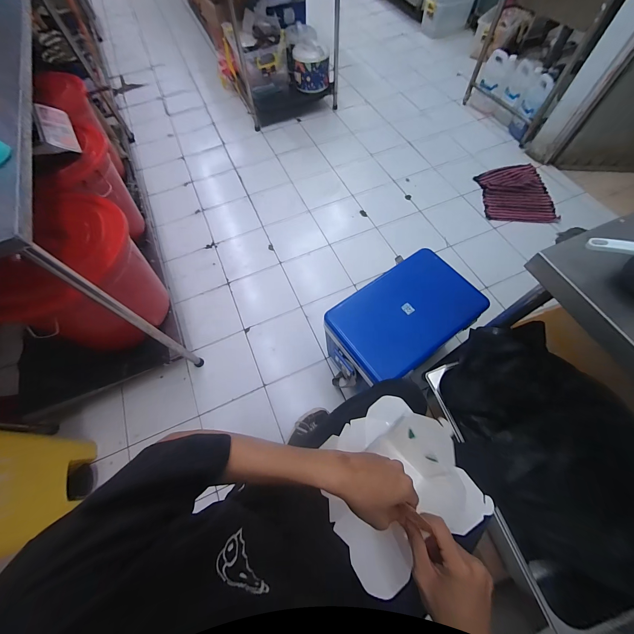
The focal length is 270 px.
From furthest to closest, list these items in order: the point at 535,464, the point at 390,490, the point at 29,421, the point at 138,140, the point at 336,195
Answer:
the point at 138,140 > the point at 336,195 > the point at 29,421 > the point at 535,464 > the point at 390,490

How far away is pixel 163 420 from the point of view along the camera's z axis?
1.12 m

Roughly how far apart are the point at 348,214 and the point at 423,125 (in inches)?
41.87

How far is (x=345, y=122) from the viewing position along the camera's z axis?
209.4cm

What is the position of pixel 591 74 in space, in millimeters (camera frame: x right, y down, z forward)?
(1339, -1181, 1319)

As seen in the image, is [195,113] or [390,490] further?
[195,113]

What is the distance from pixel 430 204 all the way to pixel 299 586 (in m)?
1.78

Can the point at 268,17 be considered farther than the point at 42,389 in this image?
Yes

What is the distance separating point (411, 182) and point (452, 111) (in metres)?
0.84

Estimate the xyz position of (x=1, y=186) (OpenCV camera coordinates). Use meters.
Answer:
(-0.664, -0.275, 0.569)

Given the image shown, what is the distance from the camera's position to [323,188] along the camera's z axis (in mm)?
1740

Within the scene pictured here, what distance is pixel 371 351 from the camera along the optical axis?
884 millimetres

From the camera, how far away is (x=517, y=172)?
1698 millimetres

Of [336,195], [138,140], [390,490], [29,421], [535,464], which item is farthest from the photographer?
[138,140]

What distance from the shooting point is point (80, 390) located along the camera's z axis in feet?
3.64

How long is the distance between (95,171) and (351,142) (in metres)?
1.61

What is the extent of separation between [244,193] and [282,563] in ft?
6.03

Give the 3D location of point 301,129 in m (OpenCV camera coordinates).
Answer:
(-0.114, -1.399, 2.016)

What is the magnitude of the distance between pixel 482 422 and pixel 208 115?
2639 mm

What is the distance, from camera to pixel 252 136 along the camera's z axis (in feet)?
6.57

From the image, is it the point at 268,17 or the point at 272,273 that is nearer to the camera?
the point at 272,273

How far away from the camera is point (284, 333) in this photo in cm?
129.7

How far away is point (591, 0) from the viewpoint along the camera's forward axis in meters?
1.26
